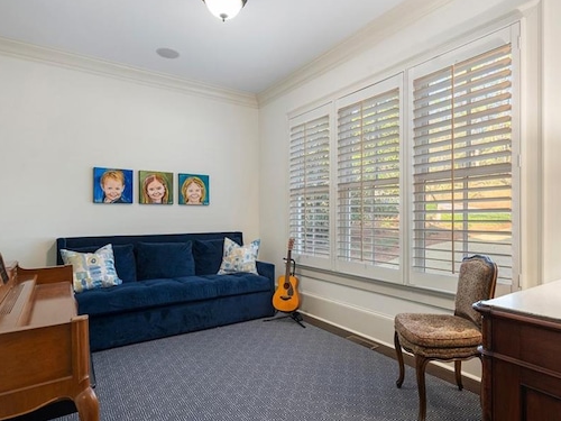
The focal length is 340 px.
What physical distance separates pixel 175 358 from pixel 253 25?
299 centimetres

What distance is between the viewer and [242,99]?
190 inches

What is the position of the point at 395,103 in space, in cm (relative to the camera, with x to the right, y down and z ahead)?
(101, -93, 290)

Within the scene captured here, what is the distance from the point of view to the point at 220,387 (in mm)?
2326

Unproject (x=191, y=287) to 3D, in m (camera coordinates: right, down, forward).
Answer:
(-0.91, 0.80, 3.50)

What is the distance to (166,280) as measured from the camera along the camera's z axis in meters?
3.68

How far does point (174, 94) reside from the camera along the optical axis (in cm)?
434

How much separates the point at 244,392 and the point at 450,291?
1638 millimetres

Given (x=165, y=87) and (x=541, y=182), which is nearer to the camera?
(x=541, y=182)

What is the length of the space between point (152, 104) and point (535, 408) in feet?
14.4

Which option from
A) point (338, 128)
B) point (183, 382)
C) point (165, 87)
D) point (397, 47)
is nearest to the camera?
point (183, 382)

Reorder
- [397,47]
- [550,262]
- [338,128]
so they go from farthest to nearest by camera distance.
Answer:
[338,128], [397,47], [550,262]

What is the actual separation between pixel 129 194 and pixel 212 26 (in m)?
2.10

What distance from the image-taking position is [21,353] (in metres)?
1.10

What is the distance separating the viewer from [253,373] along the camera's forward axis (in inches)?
99.6

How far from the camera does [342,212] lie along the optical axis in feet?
11.4

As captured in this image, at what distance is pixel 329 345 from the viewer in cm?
304

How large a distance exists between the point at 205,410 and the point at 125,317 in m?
1.51

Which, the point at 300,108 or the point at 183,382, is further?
the point at 300,108

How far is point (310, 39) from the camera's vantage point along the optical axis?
3.32 meters

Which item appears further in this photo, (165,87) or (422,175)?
(165,87)

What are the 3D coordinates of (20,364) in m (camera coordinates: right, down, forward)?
(-0.82, 0.48, 1.09)

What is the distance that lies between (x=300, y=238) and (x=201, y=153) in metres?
1.76
